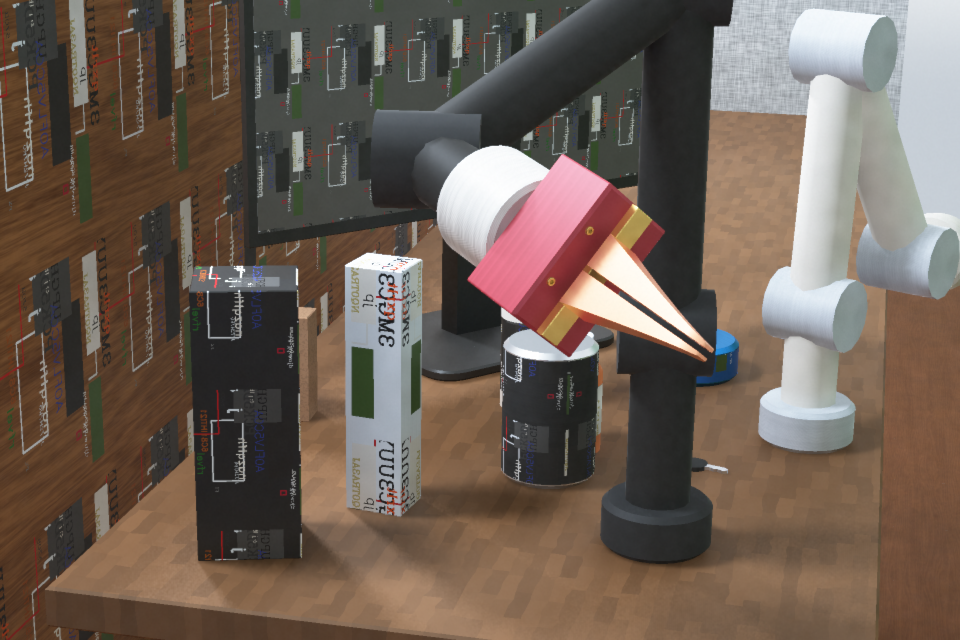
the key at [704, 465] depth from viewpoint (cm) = 140
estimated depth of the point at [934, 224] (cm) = 152
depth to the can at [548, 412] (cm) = 133
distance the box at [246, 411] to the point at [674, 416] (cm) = 29
